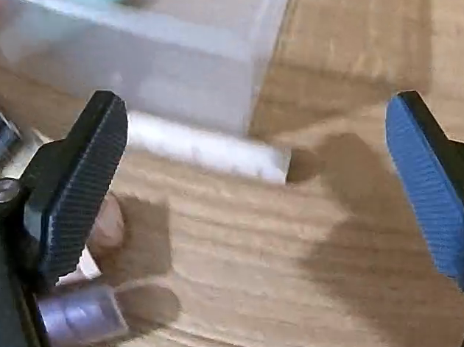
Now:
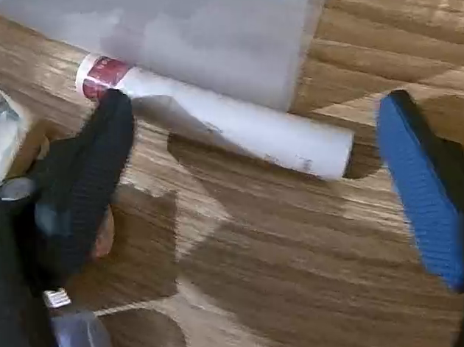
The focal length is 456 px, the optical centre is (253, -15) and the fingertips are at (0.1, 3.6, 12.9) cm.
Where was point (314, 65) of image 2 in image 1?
[263, 106]
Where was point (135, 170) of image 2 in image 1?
[137, 183]
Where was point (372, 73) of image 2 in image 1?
[307, 111]
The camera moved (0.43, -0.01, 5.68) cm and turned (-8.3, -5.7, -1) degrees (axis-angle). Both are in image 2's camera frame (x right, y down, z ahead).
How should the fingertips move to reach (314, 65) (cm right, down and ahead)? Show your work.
In image 1: (263, 106)
Lens distortion: too large to triangulate
Depth ≈ 14.3 cm
Right of the camera = (x − centre x) × depth ÷ focal length = (314 − 253) × 14.3 ÷ 456 = 1.9 cm
Down from the camera = (y − centre y) × depth ÷ focal length = (65 − (-15)) × 14.3 ÷ 456 = 2.5 cm
Offset = (right, down, depth) − fingertips = (1.9, 2.5, 14.3) − (0.1, 3.6, 12.9) = (1.8, -1.1, 1.4) cm
Would the fingertips close on that exact spot? no
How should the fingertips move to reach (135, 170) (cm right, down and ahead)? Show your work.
In image 1: (137, 183)
Lens distortion: too large to triangulate
Depth ≈ 12.4 cm
Right of the camera ≈ -3.5 cm
Down from the camera ≈ 5.5 cm
Offset = (right, down, depth) − fingertips = (-3.5, 5.5, 12.4) − (0.1, 3.6, 12.9) = (-3.6, 1.9, -0.5) cm
Would the fingertips close on that exact spot? maybe
